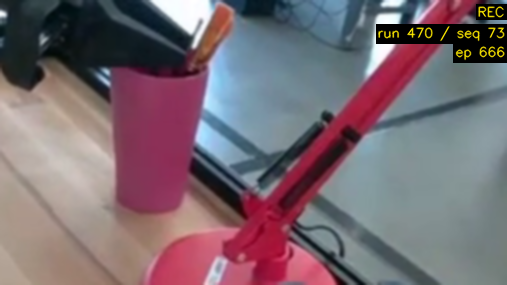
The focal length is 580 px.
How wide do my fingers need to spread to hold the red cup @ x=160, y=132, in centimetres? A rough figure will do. 7
